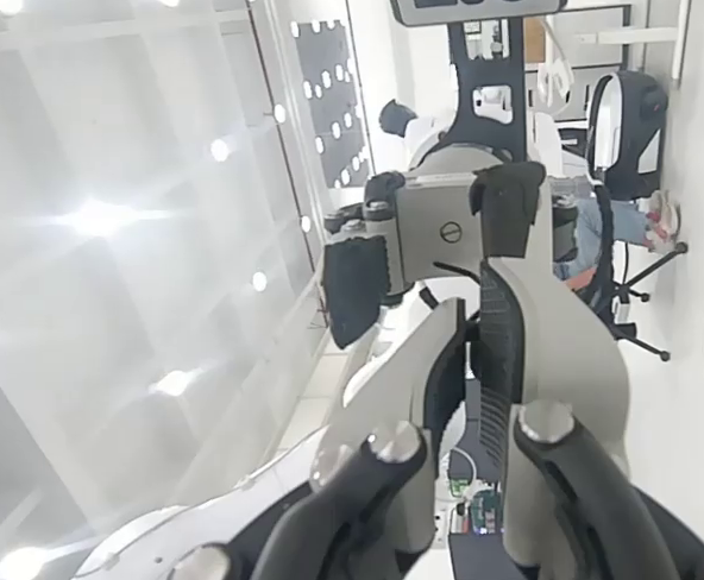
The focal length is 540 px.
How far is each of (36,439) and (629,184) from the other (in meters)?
4.259

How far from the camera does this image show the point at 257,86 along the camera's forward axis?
6365mm

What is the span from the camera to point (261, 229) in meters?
6.233

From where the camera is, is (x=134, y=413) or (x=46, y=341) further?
(x=134, y=413)

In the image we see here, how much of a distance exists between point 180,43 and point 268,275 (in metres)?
2.405

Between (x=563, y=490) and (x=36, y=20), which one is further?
(x=36, y=20)

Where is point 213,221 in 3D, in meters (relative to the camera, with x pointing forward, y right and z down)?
(5.672, -1.273, -0.669)

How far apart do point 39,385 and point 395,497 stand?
15.541 feet

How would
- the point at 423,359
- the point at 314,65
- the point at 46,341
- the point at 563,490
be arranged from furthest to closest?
1. the point at 314,65
2. the point at 46,341
3. the point at 423,359
4. the point at 563,490

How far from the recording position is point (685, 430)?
2.361 metres

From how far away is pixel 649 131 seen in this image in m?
2.473

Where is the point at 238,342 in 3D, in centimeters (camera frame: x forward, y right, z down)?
(589.5, -108.5, 55.9)

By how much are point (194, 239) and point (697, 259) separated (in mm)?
4464

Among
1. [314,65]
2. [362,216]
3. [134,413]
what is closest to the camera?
[362,216]

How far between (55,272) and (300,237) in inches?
119.69

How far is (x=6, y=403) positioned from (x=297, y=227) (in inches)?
142.37

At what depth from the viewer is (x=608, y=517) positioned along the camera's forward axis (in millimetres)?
66

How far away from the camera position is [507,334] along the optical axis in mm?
104

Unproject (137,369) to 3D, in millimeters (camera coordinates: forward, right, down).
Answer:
(4935, -1701, 671)

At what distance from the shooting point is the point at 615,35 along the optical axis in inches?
96.11

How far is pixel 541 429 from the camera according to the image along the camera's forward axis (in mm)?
79

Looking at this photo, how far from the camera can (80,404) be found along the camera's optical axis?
14.799ft

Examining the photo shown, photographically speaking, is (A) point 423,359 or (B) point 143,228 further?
(B) point 143,228
